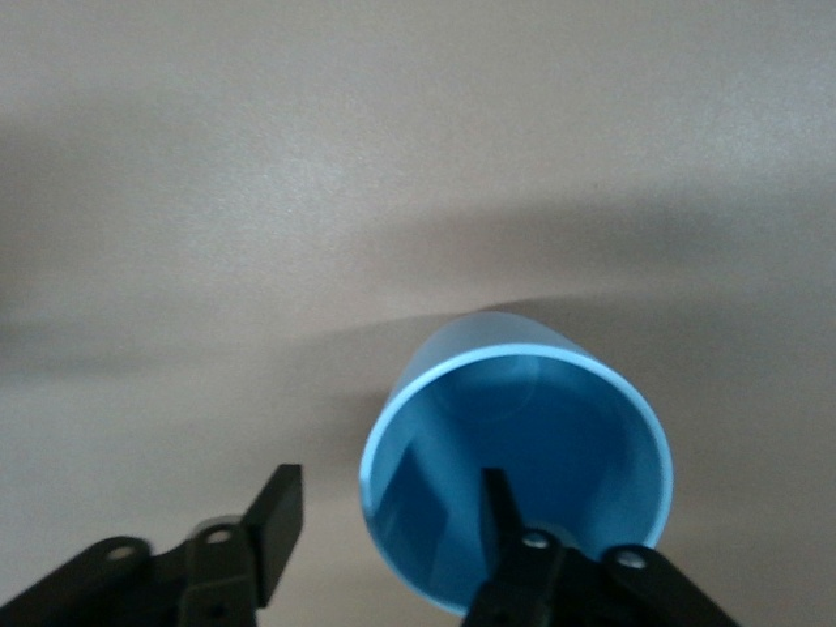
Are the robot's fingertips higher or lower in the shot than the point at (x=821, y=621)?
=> higher
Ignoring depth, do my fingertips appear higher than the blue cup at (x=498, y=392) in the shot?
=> no
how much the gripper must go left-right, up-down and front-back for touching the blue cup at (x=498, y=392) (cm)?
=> 4.5 cm to the right, then 2.3 cm up, then 7.0 cm forward
